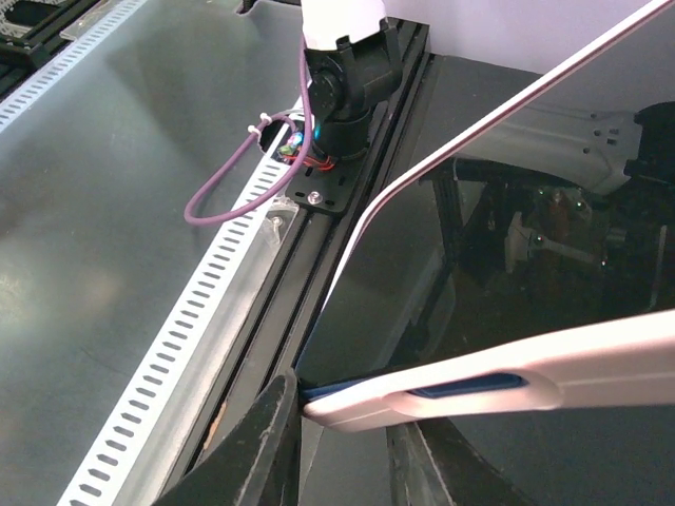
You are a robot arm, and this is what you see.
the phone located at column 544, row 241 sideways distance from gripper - 3.1 cm right.
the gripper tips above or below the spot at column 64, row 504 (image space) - Above.
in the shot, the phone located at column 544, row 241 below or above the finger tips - Above.
